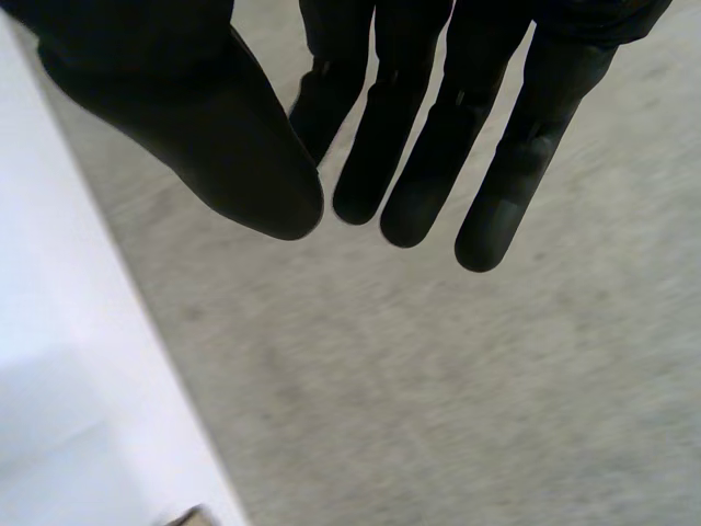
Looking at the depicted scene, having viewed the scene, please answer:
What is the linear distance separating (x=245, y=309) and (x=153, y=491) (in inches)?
10.78

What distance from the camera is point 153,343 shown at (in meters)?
0.683

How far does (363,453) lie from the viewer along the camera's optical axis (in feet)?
2.220

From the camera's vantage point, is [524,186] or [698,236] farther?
[698,236]

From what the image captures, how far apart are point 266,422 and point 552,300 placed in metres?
0.483

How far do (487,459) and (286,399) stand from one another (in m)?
0.325

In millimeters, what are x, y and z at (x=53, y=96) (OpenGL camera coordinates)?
(-492, 272, -716)

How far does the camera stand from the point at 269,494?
693 millimetres

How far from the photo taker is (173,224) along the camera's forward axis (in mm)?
700

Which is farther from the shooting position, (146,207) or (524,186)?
(146,207)

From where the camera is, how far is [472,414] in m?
0.659

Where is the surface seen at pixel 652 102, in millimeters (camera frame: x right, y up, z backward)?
(446, 229, -624)

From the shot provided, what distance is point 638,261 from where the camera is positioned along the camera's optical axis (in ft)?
2.068

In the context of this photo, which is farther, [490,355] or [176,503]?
[490,355]

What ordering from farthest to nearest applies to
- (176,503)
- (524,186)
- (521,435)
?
1. (521,435)
2. (176,503)
3. (524,186)

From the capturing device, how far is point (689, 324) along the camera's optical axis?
624mm

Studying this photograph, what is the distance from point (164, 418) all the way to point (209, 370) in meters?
0.101

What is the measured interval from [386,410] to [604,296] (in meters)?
0.370

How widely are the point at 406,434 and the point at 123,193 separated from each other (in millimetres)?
600

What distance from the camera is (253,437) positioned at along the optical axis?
69.4 centimetres

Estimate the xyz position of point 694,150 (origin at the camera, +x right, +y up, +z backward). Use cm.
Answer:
(50.4, 15.8, -61.9)

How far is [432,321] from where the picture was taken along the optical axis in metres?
0.662

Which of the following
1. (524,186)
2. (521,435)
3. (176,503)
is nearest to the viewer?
(524,186)
